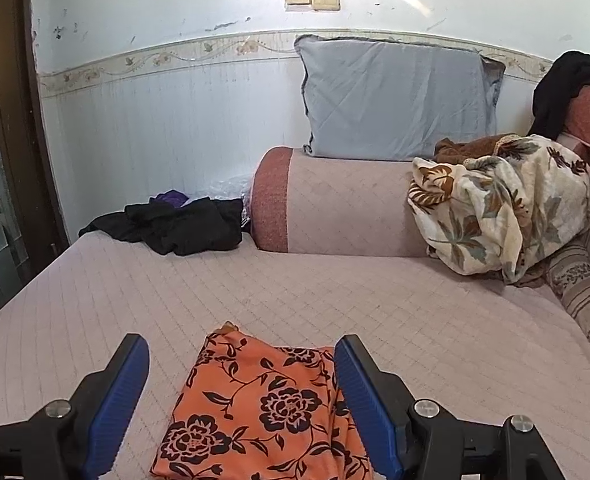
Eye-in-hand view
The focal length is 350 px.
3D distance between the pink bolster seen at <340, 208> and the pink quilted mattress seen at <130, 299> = 54 cm
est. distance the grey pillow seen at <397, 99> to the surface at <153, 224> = 76 cm
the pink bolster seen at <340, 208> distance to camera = 87 cm
